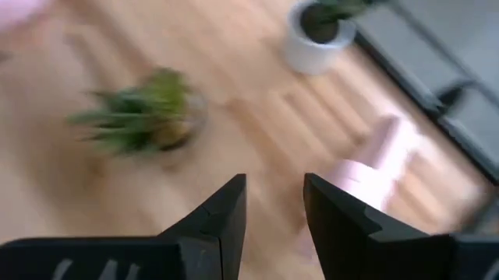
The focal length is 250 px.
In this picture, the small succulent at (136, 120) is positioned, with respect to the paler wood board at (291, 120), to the left.
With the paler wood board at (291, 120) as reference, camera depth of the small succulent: closer.
